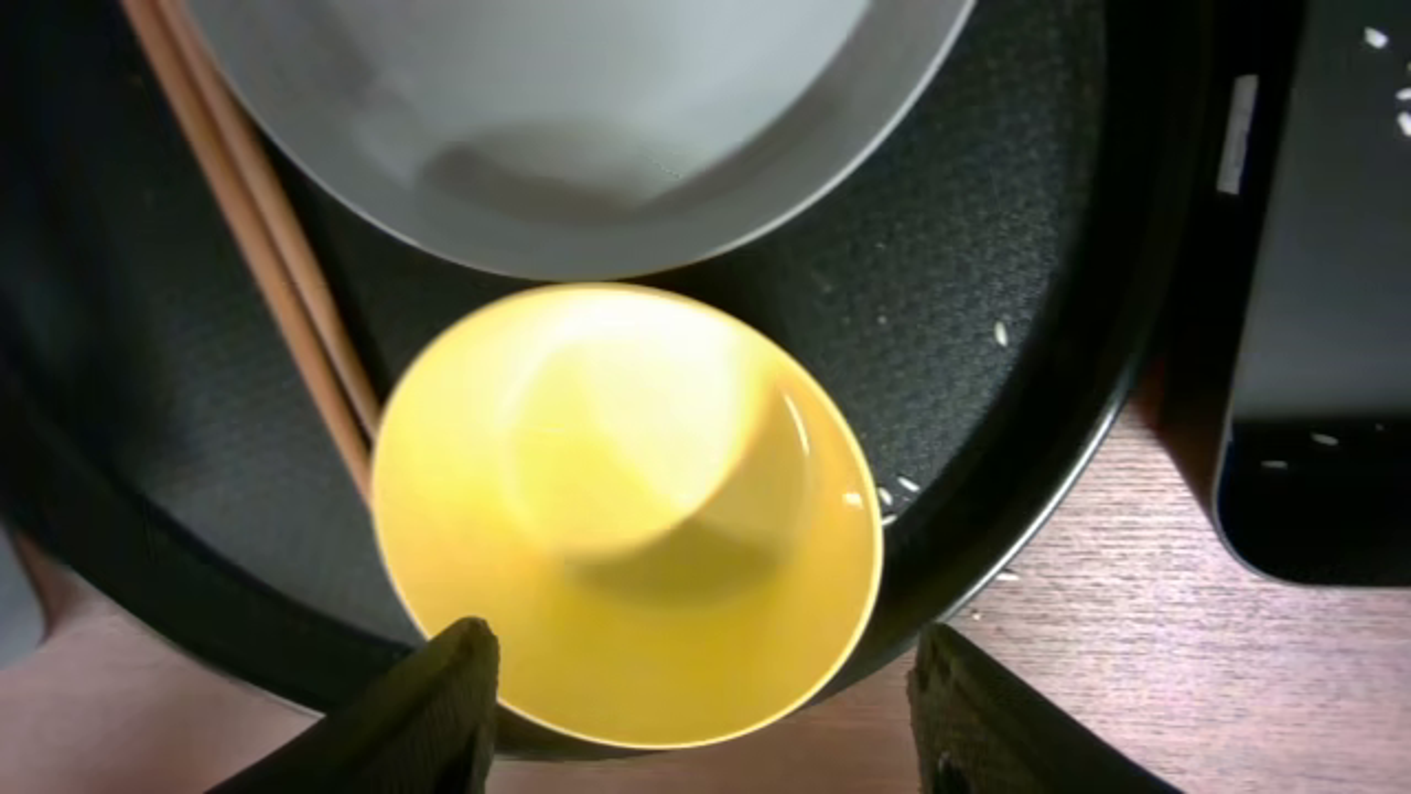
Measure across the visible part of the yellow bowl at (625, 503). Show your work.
Real size ≈ 12.1 cm
Edge pixels: (439, 341), (816, 686)
Size in pixels = √((816 − 439)² + (686 − 341)²) = 511 px
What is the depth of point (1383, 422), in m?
0.179
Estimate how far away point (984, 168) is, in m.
0.170
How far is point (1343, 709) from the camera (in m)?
0.207
